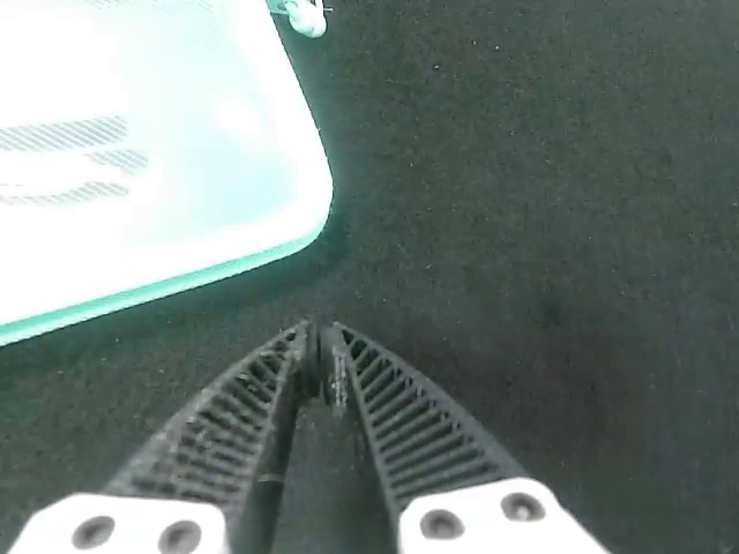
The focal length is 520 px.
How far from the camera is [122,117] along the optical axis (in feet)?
0.631

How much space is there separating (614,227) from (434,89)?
9.6 centimetres

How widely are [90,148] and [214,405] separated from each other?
12.8 cm

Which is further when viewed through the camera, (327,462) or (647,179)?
(647,179)

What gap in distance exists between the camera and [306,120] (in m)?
0.200

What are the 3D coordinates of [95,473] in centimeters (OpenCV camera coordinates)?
(-7.6, 5.8, 14.9)

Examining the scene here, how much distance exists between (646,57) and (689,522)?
211 millimetres

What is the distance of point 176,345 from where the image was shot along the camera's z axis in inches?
6.57

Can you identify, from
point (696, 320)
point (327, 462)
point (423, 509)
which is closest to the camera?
point (423, 509)

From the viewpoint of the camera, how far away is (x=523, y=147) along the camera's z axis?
0.737 feet

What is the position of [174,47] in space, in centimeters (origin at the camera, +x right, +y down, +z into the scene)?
(-7.4, -8.7, 20.8)

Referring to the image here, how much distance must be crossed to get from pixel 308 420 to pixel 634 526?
11.4 centimetres

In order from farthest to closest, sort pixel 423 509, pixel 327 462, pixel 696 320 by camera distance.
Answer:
1. pixel 696 320
2. pixel 327 462
3. pixel 423 509

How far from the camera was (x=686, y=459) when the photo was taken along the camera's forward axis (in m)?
0.186

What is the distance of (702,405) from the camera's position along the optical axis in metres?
0.195

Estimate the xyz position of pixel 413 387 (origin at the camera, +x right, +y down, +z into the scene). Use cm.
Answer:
(1.0, 2.4, 10.6)

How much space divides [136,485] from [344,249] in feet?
0.392

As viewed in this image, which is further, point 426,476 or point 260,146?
point 260,146

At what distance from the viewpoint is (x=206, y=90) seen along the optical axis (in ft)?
0.667

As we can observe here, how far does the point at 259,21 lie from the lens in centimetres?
21.4

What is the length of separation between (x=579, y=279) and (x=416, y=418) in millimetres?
131

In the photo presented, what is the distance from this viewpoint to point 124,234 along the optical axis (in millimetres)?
175

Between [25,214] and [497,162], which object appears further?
[497,162]
